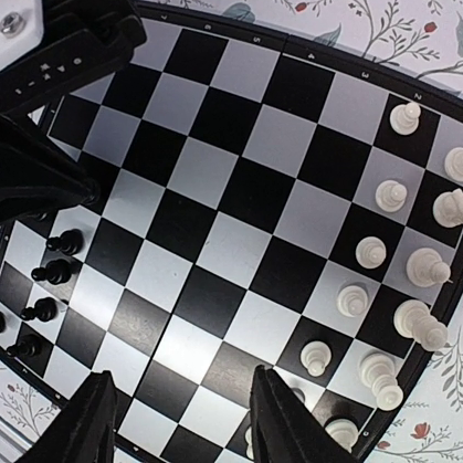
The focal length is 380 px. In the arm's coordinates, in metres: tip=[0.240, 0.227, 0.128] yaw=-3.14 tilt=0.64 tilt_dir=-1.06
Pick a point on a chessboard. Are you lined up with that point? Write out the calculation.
Chessboard: at (239, 148)
Spot straight below the gripper: (247, 313)
Gap right in the image: about -0.002 m
Gap up in the image: about 0.088 m
Image right, in the arm's axes = (cos(yaw), sin(yaw)) = (cos(-3.14), sin(-3.14)) = (-1.000, -0.002)
Image up, in the arm's axes = (-sin(yaw), cos(yaw)) = (0.002, -1.000)
Move = gap right * image right + gap up * image up = -0.002 * (-1.000, -0.002) + 0.088 * (0.002, -1.000) = (0.002, -0.088) m
Target = tip + move = (0.240, 0.227) + (0.002, -0.088) = (0.242, 0.139) m
Length of the move = sqrt(0.002^2 + (-0.088)^2) = 0.088 m
Lined up (within 0.02 m)? 0.088 >= 0.02, so no
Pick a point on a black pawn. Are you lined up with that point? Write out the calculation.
Black pawn: at (45, 308)
Spot straight below the gripper: (247, 313)
Gap right in the image: about -0.129 m
Gap up in the image: about -0.004 m
Image right, in the arm's axes = (cos(yaw), sin(yaw)) = (cos(-3.14), sin(-3.14)) = (-1.000, -0.002)
Image up, in the arm's axes = (-sin(yaw), cos(yaw)) = (0.002, -1.000)
Move = gap right * image right + gap up * image up = -0.129 * (-1.000, -0.002) + (-0.004) * (0.002, -1.000) = (0.129, 0.004) m
Target = tip + move = (0.240, 0.227) + (0.129, 0.004) = (0.369, 0.231) m
Length of the move = sqrt(0.129^2 + 0.004^2) = 0.129 m
Lined up (within 0.02 m)? 0.129 >= 0.02, so no
